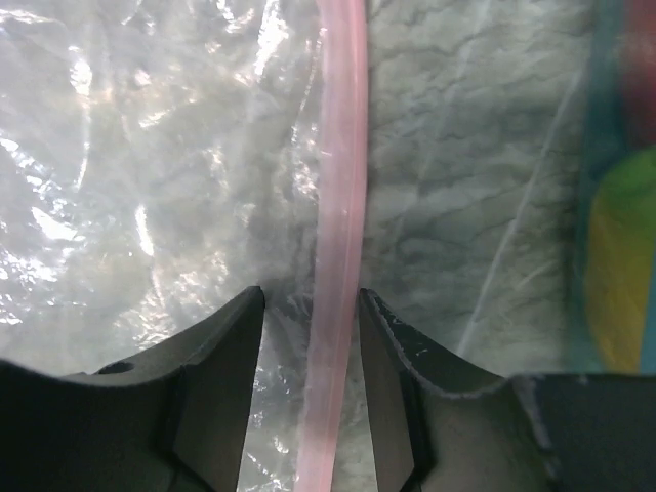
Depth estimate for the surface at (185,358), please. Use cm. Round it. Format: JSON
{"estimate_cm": 8}

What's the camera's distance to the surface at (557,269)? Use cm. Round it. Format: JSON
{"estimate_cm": 16}

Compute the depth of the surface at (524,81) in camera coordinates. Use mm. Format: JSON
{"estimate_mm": 136}

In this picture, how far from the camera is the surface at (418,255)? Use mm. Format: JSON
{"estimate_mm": 152}

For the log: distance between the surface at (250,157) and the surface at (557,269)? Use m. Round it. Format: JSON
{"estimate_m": 0.13}

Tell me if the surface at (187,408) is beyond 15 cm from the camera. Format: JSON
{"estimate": false}

